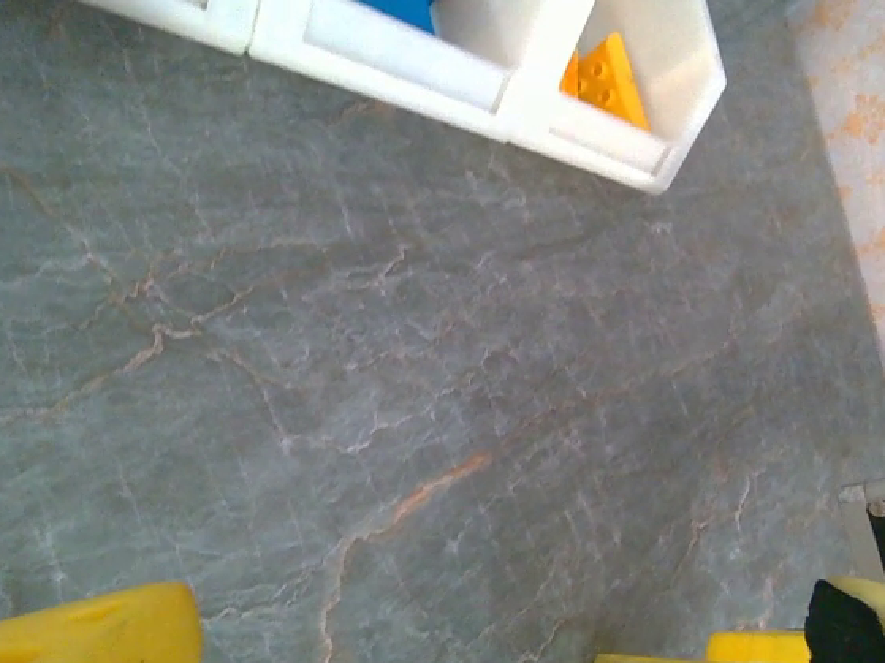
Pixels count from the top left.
To be level with the orange brick @ [610, 81], the gripper must still advance 12.8 inches.
Relative to the gripper's fingertips, the containers @ [515, 98] is positioned 0.2 inches to the right, 2.6 inches up and 9.1 inches forward.
Depth aside, aligning with the orange brick @ [610, 81] needs a move of 2.4 inches to the right and 2.8 inches up.
